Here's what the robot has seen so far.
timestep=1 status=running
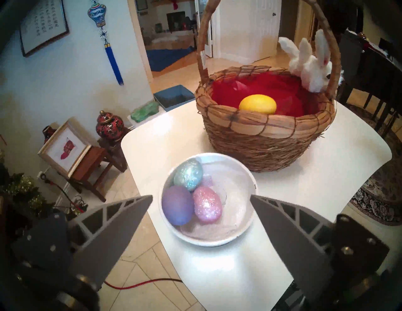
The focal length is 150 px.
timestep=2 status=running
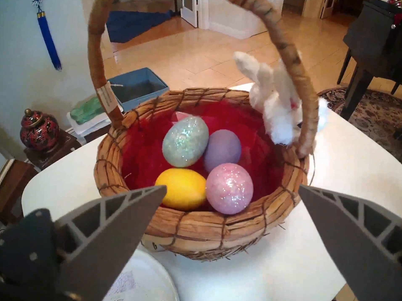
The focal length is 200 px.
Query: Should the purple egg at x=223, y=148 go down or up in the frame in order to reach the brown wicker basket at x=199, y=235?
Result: down
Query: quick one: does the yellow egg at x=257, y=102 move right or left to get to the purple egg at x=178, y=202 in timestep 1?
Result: left
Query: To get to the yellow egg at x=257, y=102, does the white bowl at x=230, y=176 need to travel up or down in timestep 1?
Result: up
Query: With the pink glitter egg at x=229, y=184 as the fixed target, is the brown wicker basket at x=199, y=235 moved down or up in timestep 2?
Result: up
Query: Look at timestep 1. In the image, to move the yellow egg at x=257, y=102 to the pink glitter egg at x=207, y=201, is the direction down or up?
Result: down
